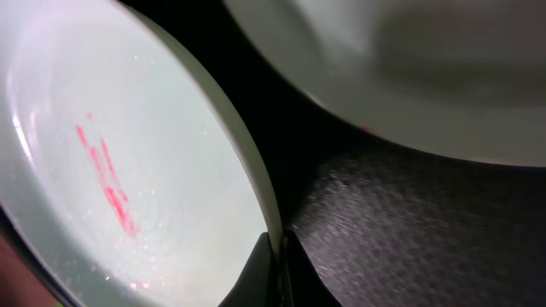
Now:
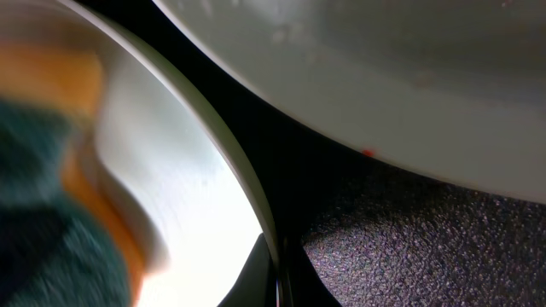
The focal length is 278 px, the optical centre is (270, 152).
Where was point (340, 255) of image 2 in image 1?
[333, 223]
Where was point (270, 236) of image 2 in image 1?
on the gripper
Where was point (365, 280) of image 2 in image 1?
[350, 245]
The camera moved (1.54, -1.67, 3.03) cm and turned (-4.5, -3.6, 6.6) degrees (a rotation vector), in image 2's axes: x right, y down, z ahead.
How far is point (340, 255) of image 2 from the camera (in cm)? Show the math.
Same point in image 1: (333, 223)
Lens distortion: small
With the camera's turn undone = (333, 223) rotated by (4.5, 3.6, -6.6) degrees = (357, 193)
Disparity in y = 193 - 255 = -62 px
Pixels from centre = 193 - 152 = 41 px
Depth = (focal length · move down - pixels from centre · move ahead) / disparity = (278 · (-1.67) - 41 · 3.03) / (-62) = (-464.26 - 124.23) / (-62) = -588.49 / (-62) = 9.5 cm
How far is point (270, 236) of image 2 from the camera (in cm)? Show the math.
Same point in image 1: it moves with the camera, so can't triangulate
Depth by eye ≈ 8.4 cm
